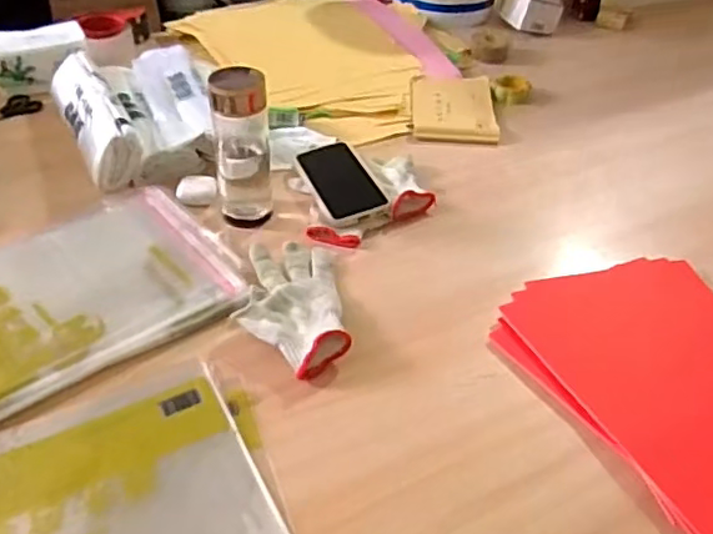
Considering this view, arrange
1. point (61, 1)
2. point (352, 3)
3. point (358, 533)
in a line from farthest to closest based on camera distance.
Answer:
point (61, 1) → point (352, 3) → point (358, 533)

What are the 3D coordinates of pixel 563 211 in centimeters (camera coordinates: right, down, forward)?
(27.5, -7.4, 92.0)

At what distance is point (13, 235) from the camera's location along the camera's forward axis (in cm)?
81.9

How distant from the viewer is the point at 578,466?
2.036ft

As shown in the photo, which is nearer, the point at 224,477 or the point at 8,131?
the point at 224,477

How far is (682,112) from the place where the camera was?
110.4cm

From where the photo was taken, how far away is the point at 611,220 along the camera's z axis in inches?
36.42

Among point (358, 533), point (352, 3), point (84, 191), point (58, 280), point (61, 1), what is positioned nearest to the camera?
point (358, 533)

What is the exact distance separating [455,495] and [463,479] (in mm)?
18

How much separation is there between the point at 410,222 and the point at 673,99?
601 millimetres

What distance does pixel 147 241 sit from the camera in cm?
81.4

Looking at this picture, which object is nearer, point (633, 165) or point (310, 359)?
point (310, 359)

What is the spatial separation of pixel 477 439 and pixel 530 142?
1.781ft

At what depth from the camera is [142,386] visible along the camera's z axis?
0.67 meters

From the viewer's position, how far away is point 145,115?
0.98 metres

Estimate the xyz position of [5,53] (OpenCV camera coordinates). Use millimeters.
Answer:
(-531, -324, 1047)

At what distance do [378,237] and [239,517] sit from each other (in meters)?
0.38

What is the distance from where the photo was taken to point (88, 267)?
78.1cm

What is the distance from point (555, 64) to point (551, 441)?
0.82m

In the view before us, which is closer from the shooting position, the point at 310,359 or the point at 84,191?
the point at 310,359

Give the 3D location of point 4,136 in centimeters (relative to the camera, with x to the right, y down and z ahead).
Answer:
(-50.3, -18.7, 99.6)

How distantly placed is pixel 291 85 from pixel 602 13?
2.457 feet

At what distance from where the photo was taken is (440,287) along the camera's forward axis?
78.2 cm
